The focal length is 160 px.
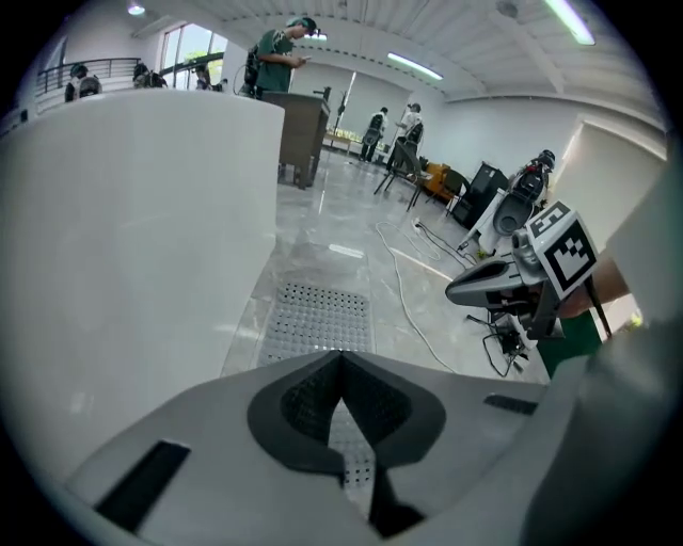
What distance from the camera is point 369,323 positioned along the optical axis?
0.615 m

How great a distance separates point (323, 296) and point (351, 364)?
1.822 ft

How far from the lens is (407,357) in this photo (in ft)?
1.804

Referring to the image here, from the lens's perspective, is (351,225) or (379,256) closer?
(379,256)

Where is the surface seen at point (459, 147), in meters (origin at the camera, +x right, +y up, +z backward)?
(2.597, 2.754, -2.514)

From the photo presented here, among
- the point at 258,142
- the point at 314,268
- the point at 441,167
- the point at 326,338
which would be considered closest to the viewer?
the point at 258,142

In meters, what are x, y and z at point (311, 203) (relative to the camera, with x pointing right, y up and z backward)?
(-0.221, 0.544, -1.174)

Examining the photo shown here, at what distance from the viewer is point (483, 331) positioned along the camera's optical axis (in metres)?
0.749

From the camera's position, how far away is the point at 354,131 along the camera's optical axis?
12.624ft

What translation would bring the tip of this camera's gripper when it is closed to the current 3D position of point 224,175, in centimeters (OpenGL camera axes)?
(-23.2, 24.6, -13.8)

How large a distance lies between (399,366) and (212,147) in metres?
0.372

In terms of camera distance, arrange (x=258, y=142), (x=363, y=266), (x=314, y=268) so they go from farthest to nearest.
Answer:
1. (x=363, y=266)
2. (x=314, y=268)
3. (x=258, y=142)

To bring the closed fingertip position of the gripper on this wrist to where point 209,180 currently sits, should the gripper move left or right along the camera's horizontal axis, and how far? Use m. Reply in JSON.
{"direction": "left", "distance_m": 0.232}

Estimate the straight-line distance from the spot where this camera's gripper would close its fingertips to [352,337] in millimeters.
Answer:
482

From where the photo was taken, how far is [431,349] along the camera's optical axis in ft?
1.965

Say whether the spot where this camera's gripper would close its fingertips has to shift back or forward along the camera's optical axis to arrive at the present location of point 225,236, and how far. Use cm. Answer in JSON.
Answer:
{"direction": "forward", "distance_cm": 21.1}

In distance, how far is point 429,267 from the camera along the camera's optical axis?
1015 millimetres

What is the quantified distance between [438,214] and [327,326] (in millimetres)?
2346

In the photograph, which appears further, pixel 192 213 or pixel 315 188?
pixel 315 188

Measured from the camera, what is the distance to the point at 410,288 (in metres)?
0.816

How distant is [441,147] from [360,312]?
15.492ft

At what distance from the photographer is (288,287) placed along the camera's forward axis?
0.628 meters

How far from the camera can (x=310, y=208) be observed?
43.70 inches

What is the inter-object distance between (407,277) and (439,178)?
9.544 feet

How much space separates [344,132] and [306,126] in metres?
4.277

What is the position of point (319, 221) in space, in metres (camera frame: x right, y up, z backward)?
(-0.132, 0.343, -1.020)

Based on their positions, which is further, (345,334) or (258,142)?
(345,334)
